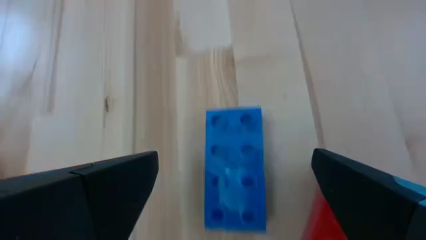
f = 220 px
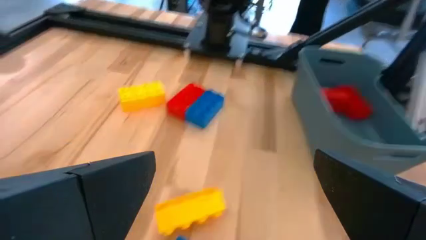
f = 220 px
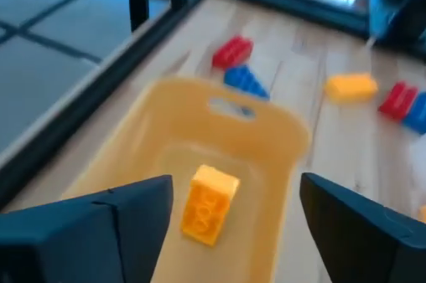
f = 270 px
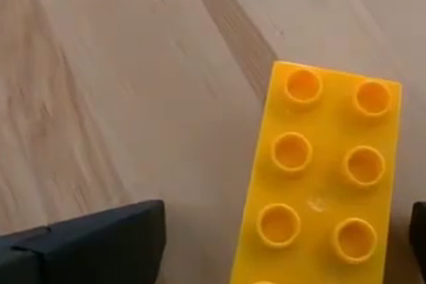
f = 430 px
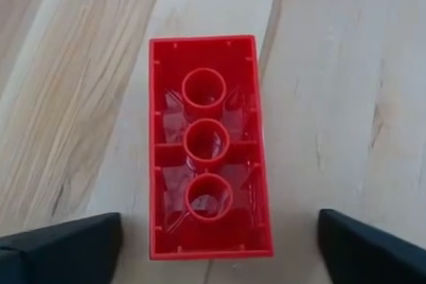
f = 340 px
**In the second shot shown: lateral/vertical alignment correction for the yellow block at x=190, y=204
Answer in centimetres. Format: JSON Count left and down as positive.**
{"left_cm": 3.5, "down_cm": 9.2}

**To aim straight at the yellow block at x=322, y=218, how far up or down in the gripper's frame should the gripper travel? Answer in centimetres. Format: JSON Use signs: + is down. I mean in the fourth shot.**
{"down_cm": -1.4}

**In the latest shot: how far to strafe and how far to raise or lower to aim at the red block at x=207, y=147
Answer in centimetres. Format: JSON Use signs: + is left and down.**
{"left_cm": 0.4, "down_cm": -2.7}

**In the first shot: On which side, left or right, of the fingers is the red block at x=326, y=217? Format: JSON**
{"result": "right"}

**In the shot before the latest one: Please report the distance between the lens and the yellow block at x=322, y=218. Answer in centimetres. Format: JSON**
{"result_cm": 8.3}

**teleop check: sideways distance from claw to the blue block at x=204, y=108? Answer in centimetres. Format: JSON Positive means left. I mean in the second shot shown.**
{"left_cm": 2.6}

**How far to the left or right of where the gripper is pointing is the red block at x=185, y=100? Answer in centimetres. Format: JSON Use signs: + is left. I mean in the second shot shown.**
{"left_cm": 5.5}

